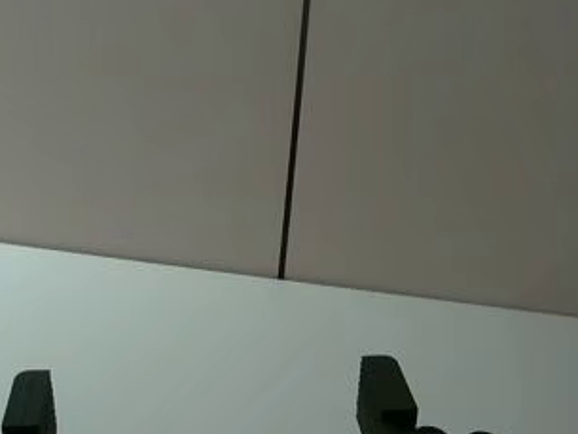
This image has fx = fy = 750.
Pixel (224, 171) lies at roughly 50.1 centimetres from the camera.
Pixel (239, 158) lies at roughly 49.6 centimetres from the camera.
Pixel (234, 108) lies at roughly 47.9 centimetres from the camera.
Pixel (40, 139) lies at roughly 49.8 centimetres from the camera.
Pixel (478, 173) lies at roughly 48.7 centimetres from the camera.
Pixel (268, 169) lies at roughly 49.8 centimetres from the camera.
